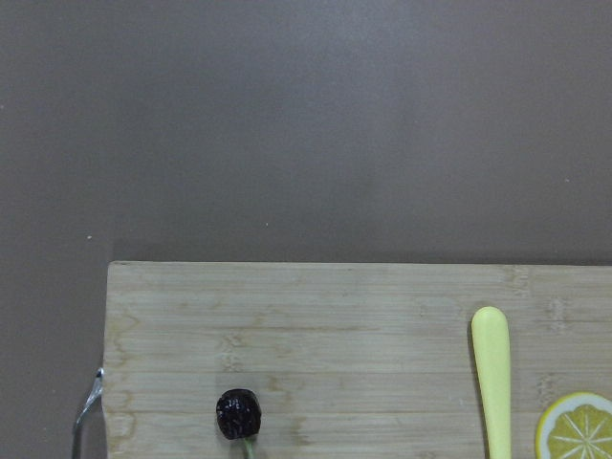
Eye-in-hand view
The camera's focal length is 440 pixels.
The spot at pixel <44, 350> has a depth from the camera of 11 in.
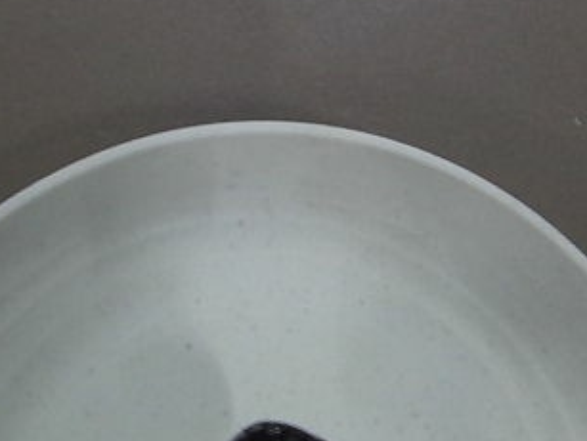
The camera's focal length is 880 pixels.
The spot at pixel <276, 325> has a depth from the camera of 8 in.
